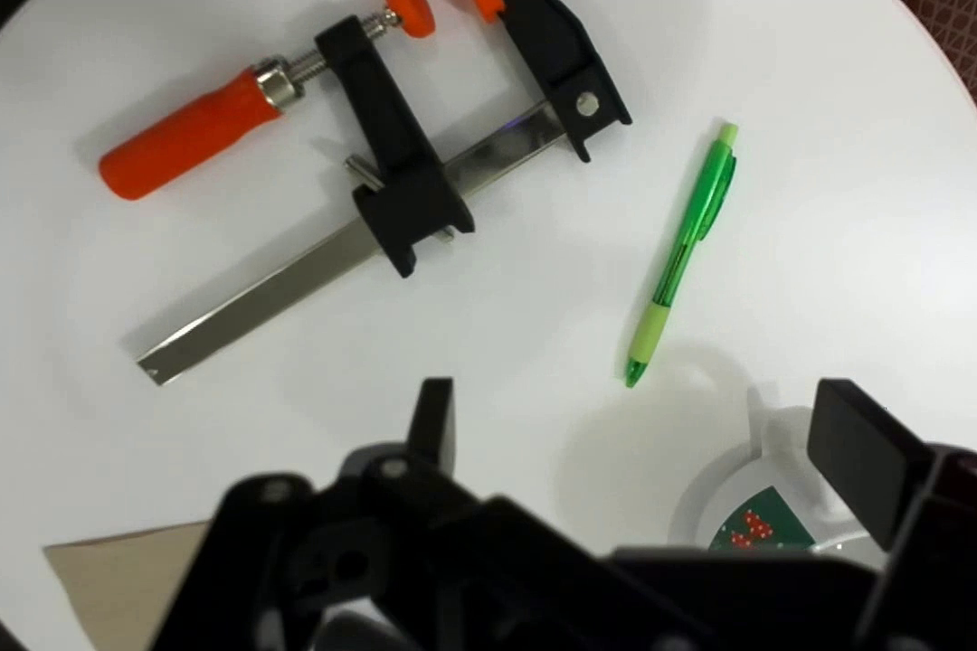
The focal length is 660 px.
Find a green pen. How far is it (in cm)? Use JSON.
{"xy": [716, 174], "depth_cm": 29.4}
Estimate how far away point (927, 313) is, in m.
0.341
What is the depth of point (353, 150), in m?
0.293
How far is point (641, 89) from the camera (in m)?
0.287
